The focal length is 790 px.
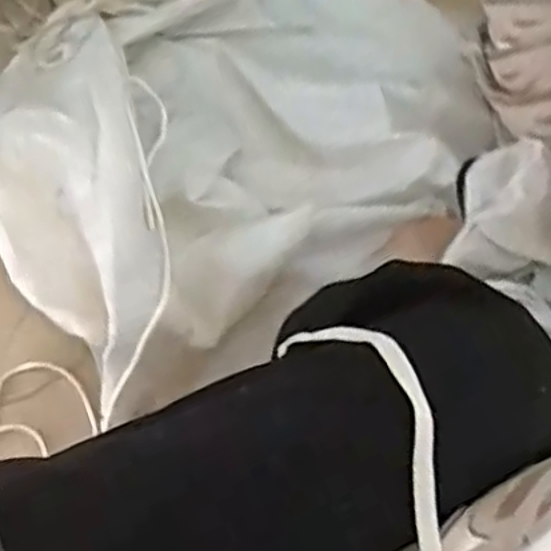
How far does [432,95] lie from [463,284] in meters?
0.512

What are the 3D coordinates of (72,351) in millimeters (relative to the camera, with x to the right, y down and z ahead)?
(-195, 73, 753)

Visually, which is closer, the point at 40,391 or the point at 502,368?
the point at 502,368

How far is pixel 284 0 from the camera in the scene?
37.01 inches

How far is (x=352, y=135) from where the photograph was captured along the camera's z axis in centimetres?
85.8

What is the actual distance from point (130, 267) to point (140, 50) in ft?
1.109

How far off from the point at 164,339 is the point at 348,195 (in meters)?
0.250

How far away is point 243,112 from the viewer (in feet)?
2.558

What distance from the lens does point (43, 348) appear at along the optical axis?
29.40 inches

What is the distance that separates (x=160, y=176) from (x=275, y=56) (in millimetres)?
244

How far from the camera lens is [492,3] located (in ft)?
2.593

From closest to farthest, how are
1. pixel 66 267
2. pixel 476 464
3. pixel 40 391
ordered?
1. pixel 476 464
2. pixel 66 267
3. pixel 40 391

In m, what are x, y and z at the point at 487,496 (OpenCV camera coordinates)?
(0.090, 0.094, 0.349)

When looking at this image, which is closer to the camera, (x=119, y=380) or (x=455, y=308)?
(x=455, y=308)

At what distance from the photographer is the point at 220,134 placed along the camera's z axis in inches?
30.55

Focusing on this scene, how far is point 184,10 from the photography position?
0.906 metres

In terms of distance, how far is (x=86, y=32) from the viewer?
86.2 cm

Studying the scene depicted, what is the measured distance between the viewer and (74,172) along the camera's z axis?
0.730 m

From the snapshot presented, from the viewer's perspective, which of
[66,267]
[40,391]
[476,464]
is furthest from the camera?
[40,391]

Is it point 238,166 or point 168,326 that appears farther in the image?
point 238,166

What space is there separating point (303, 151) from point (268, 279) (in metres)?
0.156

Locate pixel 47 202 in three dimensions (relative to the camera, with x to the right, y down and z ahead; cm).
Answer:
(-21.2, -6.8, 72.0)

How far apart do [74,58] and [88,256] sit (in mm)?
287
